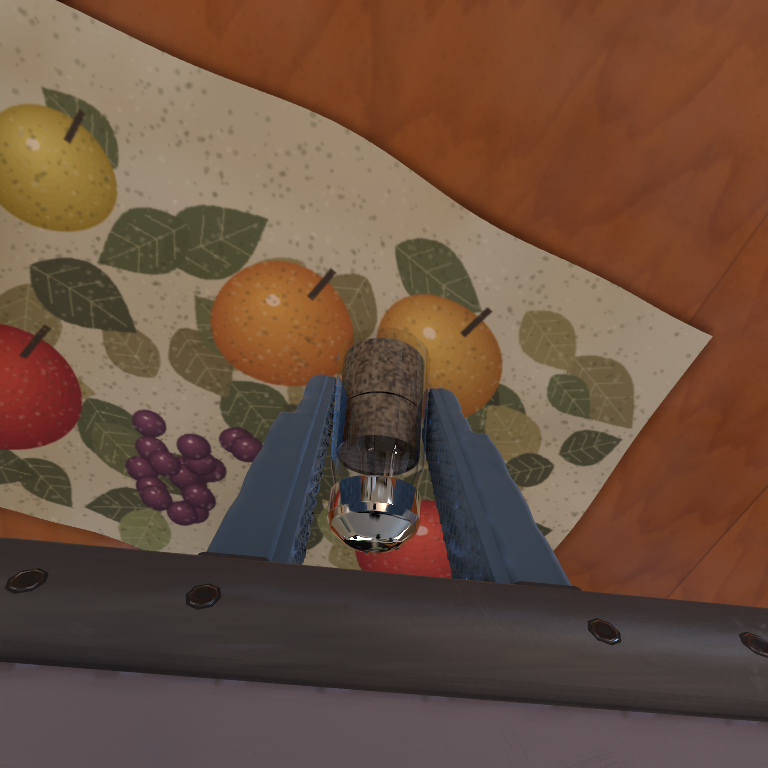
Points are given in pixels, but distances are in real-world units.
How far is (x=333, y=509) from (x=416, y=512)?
1.13 inches

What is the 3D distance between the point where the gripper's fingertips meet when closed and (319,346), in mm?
70

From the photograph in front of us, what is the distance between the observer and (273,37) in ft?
0.69

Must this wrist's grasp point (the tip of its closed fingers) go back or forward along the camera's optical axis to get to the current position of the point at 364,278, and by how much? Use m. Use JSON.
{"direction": "forward", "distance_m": 0.038}

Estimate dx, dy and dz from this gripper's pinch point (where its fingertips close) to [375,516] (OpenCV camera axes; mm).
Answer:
(-1, 33, -52)

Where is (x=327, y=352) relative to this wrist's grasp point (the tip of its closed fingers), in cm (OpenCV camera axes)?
(-2.9, -2.8, 5.4)

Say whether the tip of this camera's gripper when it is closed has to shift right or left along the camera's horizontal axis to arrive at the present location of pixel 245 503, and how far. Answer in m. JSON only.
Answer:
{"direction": "left", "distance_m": 0.030}

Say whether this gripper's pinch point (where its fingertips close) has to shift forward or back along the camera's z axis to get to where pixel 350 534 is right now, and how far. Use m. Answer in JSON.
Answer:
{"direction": "back", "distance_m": 0.048}

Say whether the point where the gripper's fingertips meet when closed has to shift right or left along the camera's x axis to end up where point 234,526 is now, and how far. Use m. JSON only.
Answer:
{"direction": "left", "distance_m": 0.029}

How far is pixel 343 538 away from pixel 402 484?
2.8cm

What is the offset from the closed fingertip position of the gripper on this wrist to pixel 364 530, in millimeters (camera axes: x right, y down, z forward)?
(-5, 38, -50)

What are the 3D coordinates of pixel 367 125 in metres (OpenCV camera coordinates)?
(-0.008, -0.121, 0.221)

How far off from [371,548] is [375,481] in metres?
0.02

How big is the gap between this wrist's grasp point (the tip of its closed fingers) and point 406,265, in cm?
8.0

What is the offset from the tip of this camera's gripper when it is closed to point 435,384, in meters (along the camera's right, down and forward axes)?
(0.031, -0.010, 0.060)

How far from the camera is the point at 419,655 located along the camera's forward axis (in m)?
0.06

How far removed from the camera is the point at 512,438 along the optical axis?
282mm

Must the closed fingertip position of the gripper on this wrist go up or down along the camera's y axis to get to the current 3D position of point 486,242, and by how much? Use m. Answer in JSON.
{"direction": "up", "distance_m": 0.081}

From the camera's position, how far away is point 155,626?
0.201ft

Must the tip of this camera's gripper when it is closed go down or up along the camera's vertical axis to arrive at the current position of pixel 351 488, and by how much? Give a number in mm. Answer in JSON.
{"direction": "down", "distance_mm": 25}
